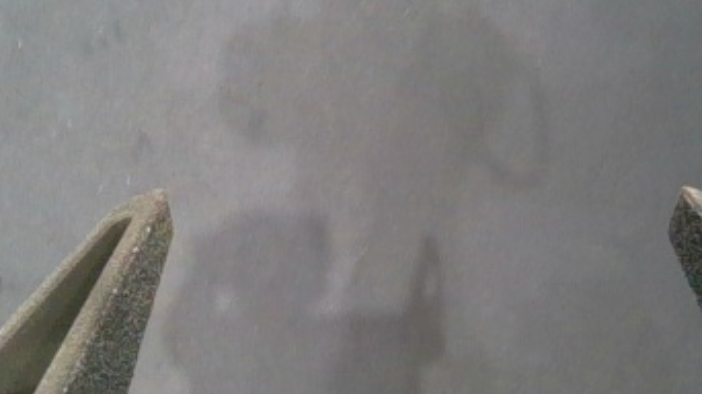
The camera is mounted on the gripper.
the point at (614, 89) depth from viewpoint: 33.8 cm
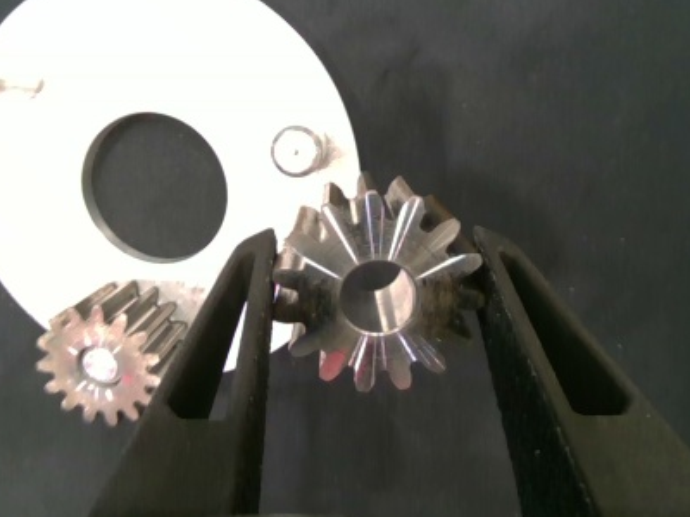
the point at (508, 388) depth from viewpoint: 9.7 cm
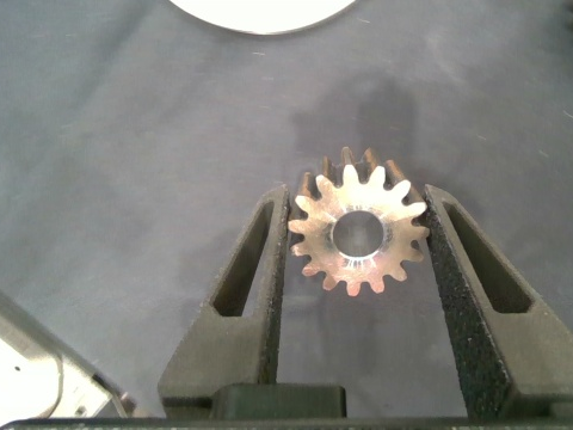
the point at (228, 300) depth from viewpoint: 8.5 cm
